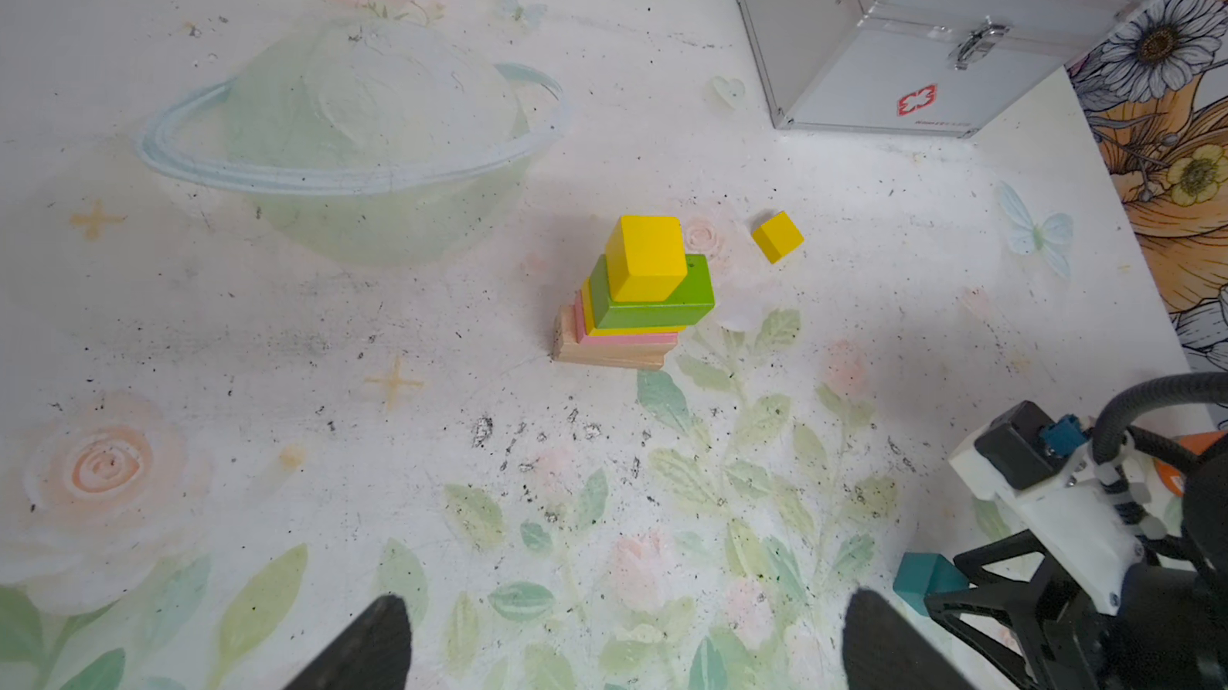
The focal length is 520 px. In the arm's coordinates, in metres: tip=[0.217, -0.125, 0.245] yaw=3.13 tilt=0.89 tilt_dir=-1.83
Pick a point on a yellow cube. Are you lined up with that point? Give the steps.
Yellow cube: pixel (646, 248)
Where the gripper would land if it went straight down: (506, 581)
Gap right in the image ≈ 0.040 m
Gap up in the image ≈ 0.136 m
Image right, in the arm's axes = (cos(yaw), sin(yaw)) = (cos(3.13), sin(3.13)) = (-1.000, 0.012)
Image up, in the arm's axes = (-sin(yaw), cos(yaw)) = (-0.012, -1.000)
Move = gap right × image right + gap up × image up = 0.040 × (-1.000, 0.012) + 0.136 × (-0.012, -1.000) = (-0.042, -0.136) m
New position = tip + move = (0.217, -0.125) + (-0.042, -0.136) = (0.175, -0.261) m
Length of the move = √((-0.042)² + (-0.136)²) = 0.142 m
Lined up (within 0.02 m)? 0.142 ≥ 0.02, so no
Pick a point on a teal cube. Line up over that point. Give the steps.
Teal cube: pixel (924, 573)
Where the gripper would land if it went straight down: (506, 581)
Gap right in the image ≈ 0.283 m
Gap up in the image ≈ 0.001 m
Image right, in the arm's axes = (cos(yaw), sin(yaw)) = (cos(3.13), sin(3.13)) = (-1.000, 0.012)
Image up, in the arm's axes = (-sin(yaw), cos(yaw)) = (-0.012, -1.000)
Move = gap right × image right + gap up × image up = 0.283 × (-1.000, 0.012) + 0.001 × (-0.012, -1.000) = (-0.283, 0.002) m
New position = tip + move = (0.217, -0.125) + (-0.283, 0.002) = (-0.066, -0.123) m
Length of the move = √((-0.283)² + 0.002²) = 0.283 m
Lined up to begin with (within 0.02 m)? 0.283 ≥ 0.02, so no
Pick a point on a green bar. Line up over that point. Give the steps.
Green bar: pixel (687, 306)
Where the gripper would land if it went straight down: (506, 581)
Gap right in the image ≈ 0.074 m
Gap up in the image ≈ 0.127 m
Image right, in the arm's axes = (cos(yaw), sin(yaw)) = (cos(3.13), sin(3.13)) = (-1.000, 0.012)
Image up, in the arm's axes = (-sin(yaw), cos(yaw)) = (-0.012, -1.000)
Move = gap right × image right + gap up × image up = 0.074 × (-1.000, 0.012) + 0.127 × (-0.012, -1.000) = (-0.076, -0.126) m
New position = tip + move = (0.217, -0.125) + (-0.076, -0.126) = (0.141, -0.251) m
Length of the move = √((-0.076)² + (-0.126)²) = 0.147 m
Lined up to begin with (within 0.02 m)? 0.147 ≥ 0.02, so no
